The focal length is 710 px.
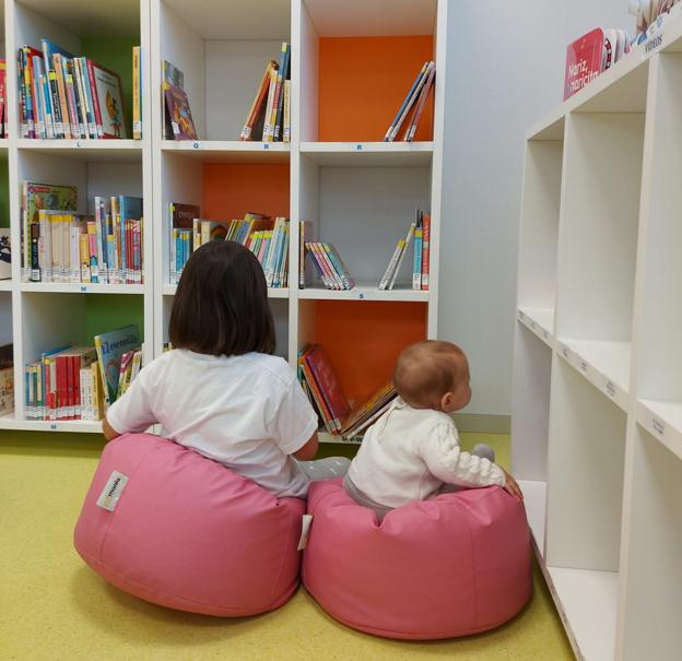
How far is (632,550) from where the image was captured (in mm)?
1158

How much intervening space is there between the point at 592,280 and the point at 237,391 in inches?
35.4

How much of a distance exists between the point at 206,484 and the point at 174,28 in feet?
6.16

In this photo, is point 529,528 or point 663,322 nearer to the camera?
point 663,322

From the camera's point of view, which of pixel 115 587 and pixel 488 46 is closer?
pixel 115 587

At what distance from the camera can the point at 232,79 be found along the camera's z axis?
3096mm

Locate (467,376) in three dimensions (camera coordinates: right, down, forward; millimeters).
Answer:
(314, 114, 1773)

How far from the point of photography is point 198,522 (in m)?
1.62

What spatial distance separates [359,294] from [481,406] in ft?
3.13

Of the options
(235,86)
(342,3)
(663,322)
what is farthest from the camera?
(235,86)

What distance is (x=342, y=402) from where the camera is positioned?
293cm

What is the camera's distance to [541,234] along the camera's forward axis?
224cm

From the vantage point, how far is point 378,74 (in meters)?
3.02

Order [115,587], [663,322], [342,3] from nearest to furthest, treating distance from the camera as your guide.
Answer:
[663,322]
[115,587]
[342,3]

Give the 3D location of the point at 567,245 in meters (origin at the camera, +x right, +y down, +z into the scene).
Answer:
(0.53, -0.20, 1.68)

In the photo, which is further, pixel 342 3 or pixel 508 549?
pixel 342 3

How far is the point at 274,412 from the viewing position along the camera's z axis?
1.78 m

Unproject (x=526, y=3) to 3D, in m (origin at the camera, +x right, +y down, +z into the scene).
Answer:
(0.77, -1.35, 2.96)

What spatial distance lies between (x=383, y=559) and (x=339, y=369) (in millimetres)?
1698

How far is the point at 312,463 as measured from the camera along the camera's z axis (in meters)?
2.38

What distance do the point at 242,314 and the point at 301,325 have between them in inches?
38.8

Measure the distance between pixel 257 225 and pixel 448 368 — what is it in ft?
4.17

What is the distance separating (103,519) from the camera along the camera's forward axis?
167cm
